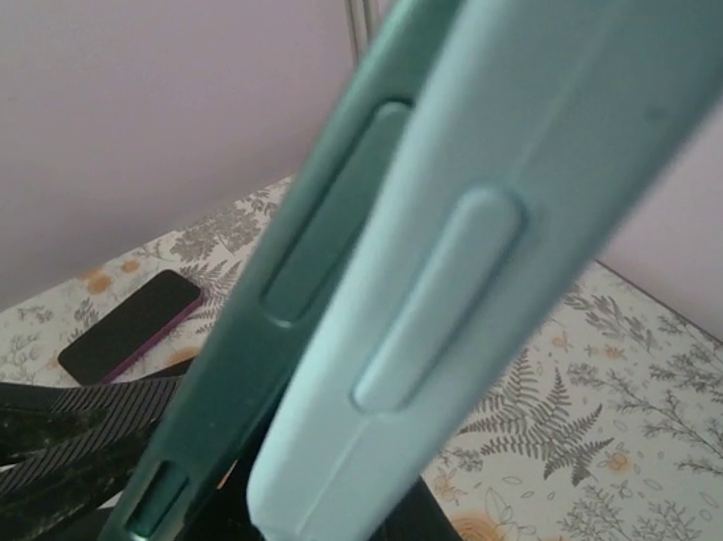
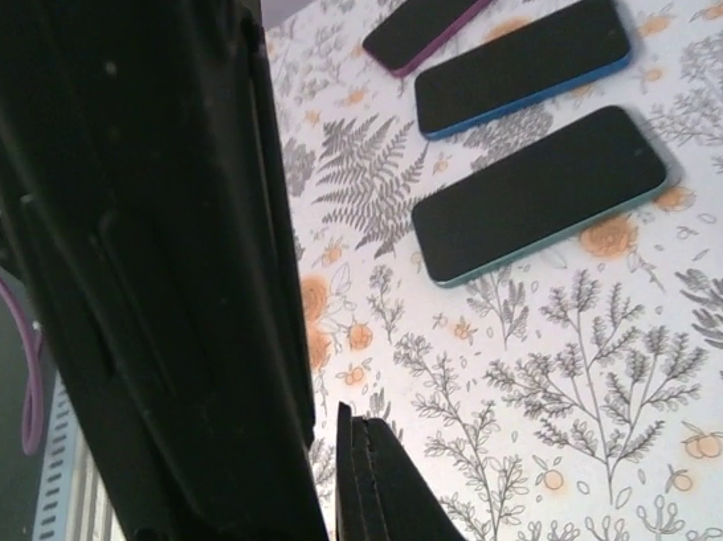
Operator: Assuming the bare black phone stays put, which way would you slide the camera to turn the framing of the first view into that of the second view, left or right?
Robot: left
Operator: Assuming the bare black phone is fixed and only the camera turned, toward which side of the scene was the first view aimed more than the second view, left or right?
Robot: right
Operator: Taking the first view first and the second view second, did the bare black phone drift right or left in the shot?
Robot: right
